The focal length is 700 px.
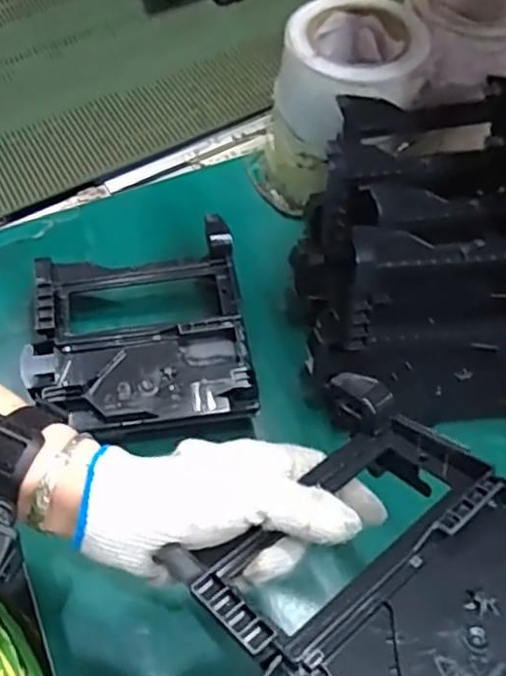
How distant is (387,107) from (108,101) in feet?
1.124

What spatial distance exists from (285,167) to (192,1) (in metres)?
0.353

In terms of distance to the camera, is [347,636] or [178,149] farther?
[178,149]

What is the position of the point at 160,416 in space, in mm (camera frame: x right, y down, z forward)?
(-73, 60, 532)

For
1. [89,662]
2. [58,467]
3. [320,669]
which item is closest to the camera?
[320,669]

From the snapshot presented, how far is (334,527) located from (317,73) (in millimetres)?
372

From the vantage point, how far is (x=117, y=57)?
88.8cm

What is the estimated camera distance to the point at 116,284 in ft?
1.964

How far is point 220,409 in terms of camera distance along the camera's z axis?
536 mm

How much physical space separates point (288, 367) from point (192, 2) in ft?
1.740

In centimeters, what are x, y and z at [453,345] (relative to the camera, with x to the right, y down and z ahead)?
(14.1, 0.5, 54.0)

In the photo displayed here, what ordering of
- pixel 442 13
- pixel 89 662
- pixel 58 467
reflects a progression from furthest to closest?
pixel 442 13, pixel 89 662, pixel 58 467

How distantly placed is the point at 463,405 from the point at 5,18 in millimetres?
727

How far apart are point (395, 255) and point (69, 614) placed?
1.127 feet

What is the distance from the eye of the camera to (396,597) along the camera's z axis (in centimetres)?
34.6

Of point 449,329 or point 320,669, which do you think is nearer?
point 320,669

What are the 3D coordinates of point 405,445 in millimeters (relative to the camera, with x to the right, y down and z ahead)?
(85, 62, 424)

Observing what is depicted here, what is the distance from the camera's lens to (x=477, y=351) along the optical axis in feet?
1.781

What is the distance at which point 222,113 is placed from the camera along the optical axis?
2.593 ft

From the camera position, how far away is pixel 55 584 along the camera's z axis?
495mm

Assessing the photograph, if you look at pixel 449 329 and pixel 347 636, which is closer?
pixel 347 636

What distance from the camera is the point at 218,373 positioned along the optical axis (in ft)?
1.795

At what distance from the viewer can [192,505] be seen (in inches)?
14.05
